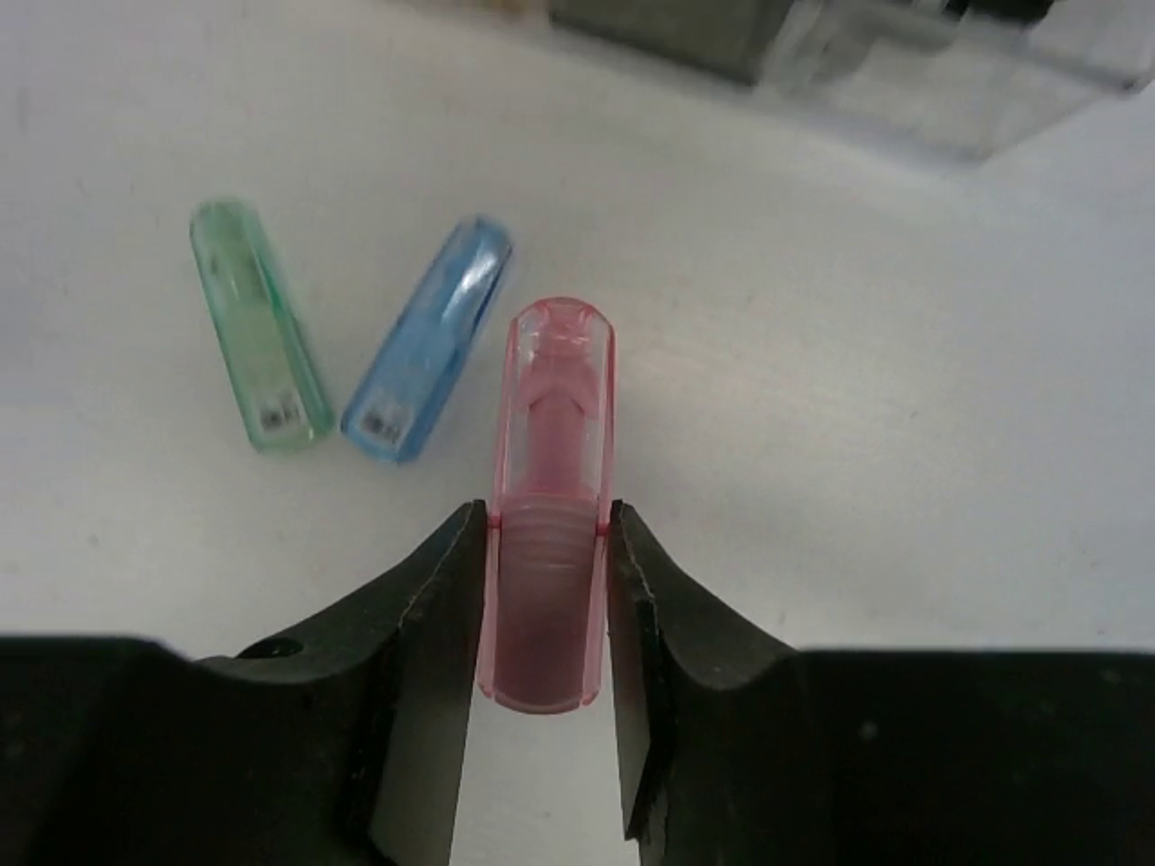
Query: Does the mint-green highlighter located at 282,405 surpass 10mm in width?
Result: Yes
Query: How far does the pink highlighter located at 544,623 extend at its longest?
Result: 84mm
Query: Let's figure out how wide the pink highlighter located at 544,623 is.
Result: 23mm
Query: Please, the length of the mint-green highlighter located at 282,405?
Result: 87mm
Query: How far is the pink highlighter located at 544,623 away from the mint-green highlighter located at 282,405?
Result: 134mm
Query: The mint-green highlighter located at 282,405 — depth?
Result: 229mm
